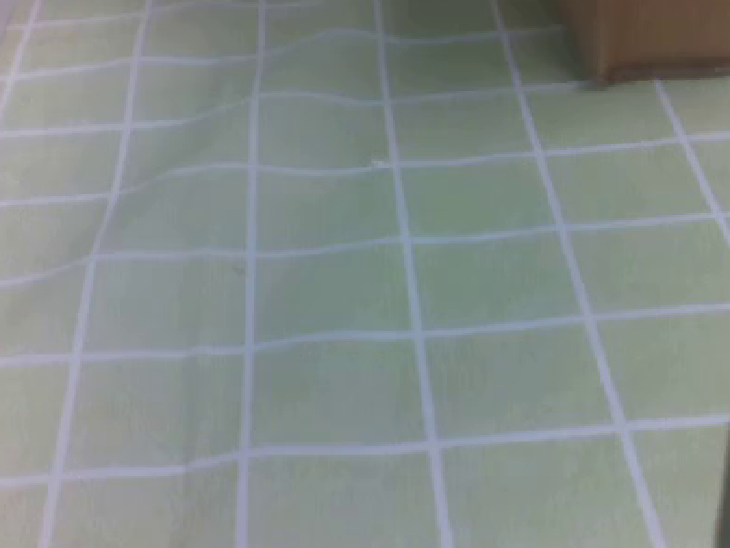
Query: Find which of pixel column 658, row 308 and pixel column 666, row 158 lies farther from the camera. Answer in a sentence.
Result: It would be pixel column 666, row 158.
Query: closer one? pixel column 443, row 4 / pixel column 273, row 337
Tell me briefly.
Result: Pixel column 273, row 337, I think.
Query: Is pixel column 441, row 521 farther from the camera than pixel column 202, row 302, or is it the other way around? Answer in a sentence.
Result: Pixel column 202, row 302 lies farther out.
Query: What's the z-distance of pixel column 567, row 456 from the camera? Tell me briefly.
Result: Estimated at 0.277 m.
Query: Taking depth into account, what's the distance between pixel column 443, row 4 and pixel column 202, row 302? Tell me briefly.
Result: approx 0.189 m
Query: How much is the distance from pixel column 567, row 456 to pixel column 273, row 337? Tell me briefly.
Result: Somewhere around 0.090 m.
Query: Tell me how far it is between pixel column 658, row 308 and pixel column 441, row 521. Tell me briefly.
Result: Somewhere around 0.094 m.
